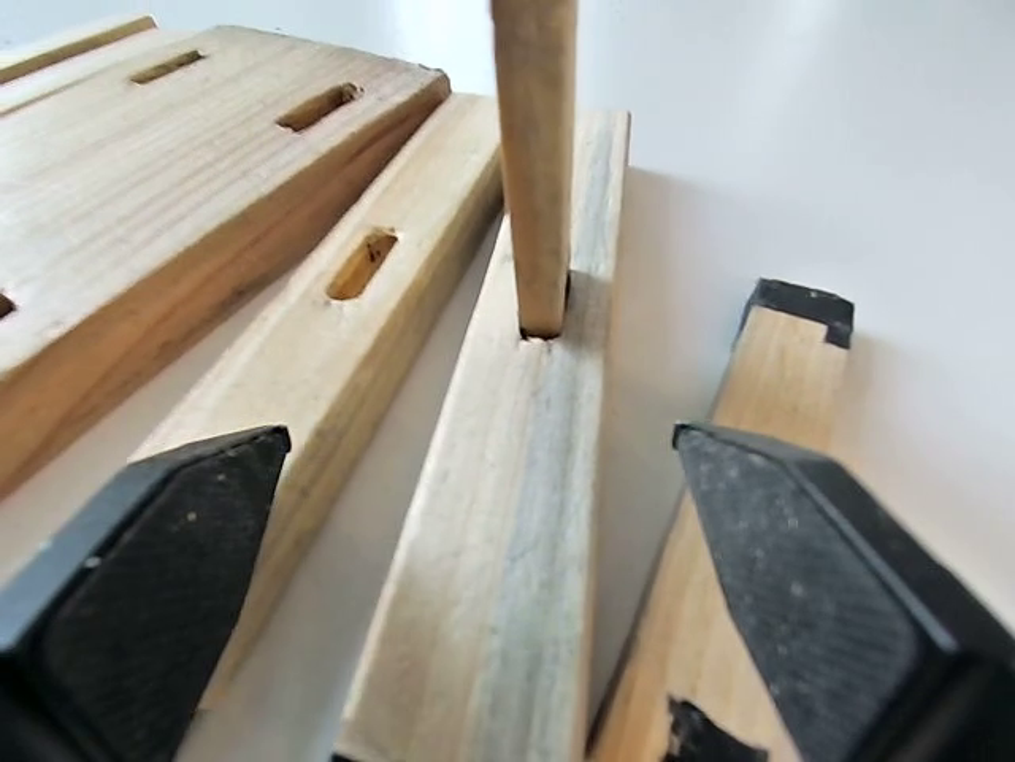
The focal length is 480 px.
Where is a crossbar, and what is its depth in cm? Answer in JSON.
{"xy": [535, 157], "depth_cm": 7.5}
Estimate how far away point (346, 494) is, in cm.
11.7
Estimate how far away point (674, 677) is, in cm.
8.2
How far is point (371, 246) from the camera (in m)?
0.138
